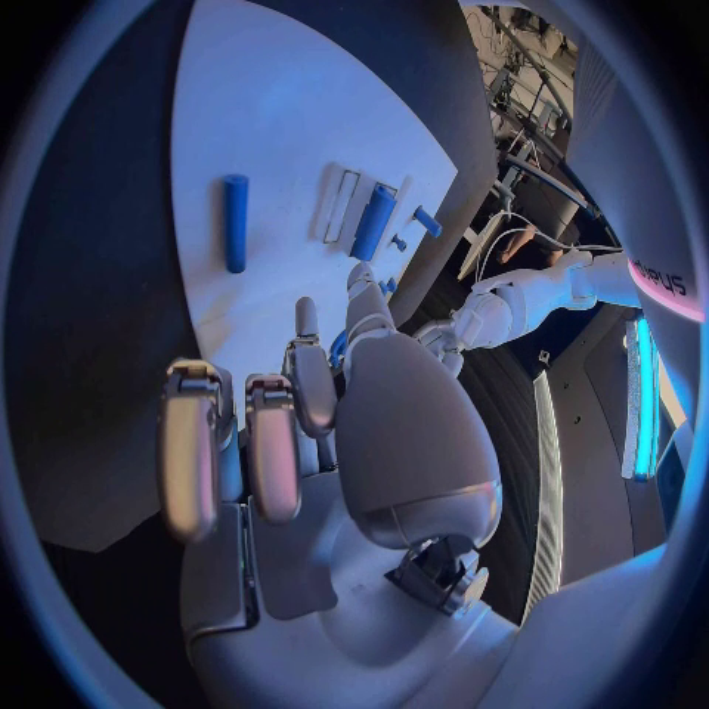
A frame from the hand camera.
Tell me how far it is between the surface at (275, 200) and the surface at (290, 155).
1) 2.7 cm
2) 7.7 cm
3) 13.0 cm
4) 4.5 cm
1) 2.7 cm
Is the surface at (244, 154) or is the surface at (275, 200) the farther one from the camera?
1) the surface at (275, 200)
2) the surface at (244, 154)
1) the surface at (275, 200)
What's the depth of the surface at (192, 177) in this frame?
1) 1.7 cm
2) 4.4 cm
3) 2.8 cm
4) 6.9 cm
4) 6.9 cm
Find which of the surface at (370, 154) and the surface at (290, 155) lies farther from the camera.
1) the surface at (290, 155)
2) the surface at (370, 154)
2) the surface at (370, 154)
